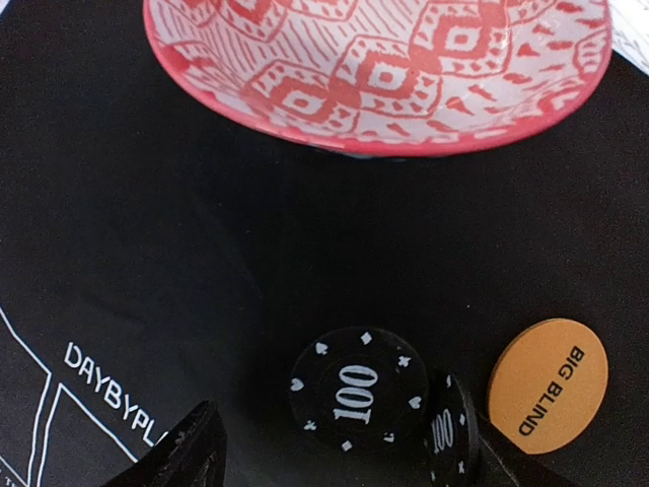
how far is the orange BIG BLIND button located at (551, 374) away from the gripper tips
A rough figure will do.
73 millimeters
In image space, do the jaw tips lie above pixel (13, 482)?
yes
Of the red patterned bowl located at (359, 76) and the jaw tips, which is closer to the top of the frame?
the red patterned bowl located at (359, 76)
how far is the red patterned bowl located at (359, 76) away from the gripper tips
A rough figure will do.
106 millimeters
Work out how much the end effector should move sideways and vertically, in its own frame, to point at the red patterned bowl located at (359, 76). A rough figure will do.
right: 9 millimeters, up: 91 millimeters
